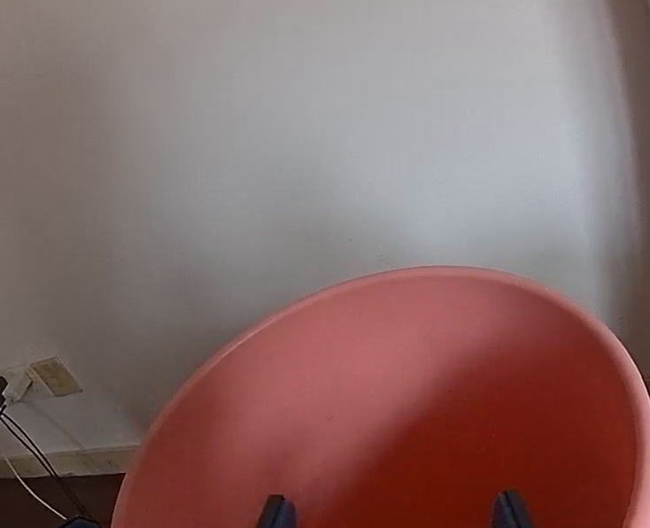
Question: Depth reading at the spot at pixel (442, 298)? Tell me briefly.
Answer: About 10.5 in from the camera.

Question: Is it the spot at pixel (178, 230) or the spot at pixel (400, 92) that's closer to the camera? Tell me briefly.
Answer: It looks like the spot at pixel (400, 92) is nearer.

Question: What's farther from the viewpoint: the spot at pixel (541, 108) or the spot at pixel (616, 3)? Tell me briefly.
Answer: That would be the spot at pixel (541, 108).

